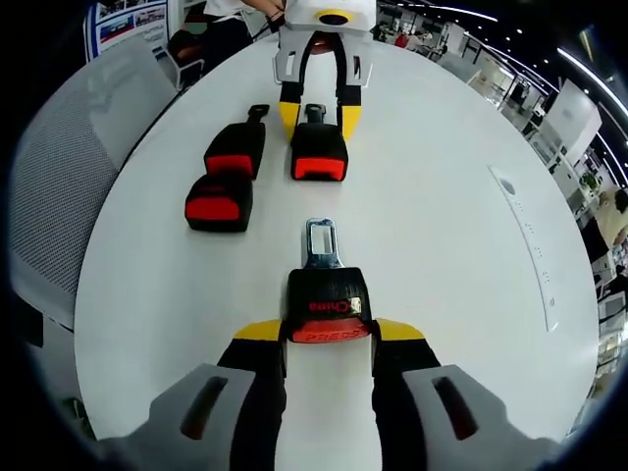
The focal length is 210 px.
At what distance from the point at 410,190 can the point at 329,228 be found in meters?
0.110

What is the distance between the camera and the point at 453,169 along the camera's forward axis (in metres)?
0.246

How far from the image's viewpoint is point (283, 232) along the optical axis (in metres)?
0.163

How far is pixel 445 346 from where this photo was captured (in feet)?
0.418

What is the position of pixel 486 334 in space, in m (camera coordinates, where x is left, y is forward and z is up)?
(-0.156, 0.133, -0.095)

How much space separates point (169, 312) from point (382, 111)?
1.275ft

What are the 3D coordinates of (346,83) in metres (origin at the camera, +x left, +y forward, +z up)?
(-0.026, 0.172, 0.154)

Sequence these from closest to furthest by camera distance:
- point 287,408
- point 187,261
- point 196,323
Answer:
1. point 287,408
2. point 196,323
3. point 187,261

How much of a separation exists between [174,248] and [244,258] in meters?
0.067

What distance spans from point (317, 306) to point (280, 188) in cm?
11.4

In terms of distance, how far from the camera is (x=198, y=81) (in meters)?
0.334

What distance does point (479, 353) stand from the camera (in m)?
0.123

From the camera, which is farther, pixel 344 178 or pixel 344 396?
pixel 344 178

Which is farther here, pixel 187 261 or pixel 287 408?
pixel 187 261

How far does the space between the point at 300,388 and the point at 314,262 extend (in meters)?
0.087

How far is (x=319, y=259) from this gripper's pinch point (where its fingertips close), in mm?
47

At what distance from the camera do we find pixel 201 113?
252 millimetres

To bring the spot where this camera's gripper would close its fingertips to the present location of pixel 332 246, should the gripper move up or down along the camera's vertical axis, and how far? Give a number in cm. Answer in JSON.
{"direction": "up", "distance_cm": 5.2}

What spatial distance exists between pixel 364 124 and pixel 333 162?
0.143 meters

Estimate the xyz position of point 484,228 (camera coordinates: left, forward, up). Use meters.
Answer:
(-0.199, 0.198, 0.007)

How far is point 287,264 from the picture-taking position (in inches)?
5.91

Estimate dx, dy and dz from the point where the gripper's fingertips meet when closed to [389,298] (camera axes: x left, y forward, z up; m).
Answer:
(-0.047, 0.020, 0.013)

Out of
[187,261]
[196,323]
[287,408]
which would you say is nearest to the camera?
[287,408]

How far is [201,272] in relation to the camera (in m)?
0.138

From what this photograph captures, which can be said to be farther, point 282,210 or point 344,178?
point 344,178

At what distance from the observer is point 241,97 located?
0.281 meters

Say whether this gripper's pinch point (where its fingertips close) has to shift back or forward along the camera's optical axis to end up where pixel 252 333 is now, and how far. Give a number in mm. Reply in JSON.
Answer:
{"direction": "back", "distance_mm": 40}
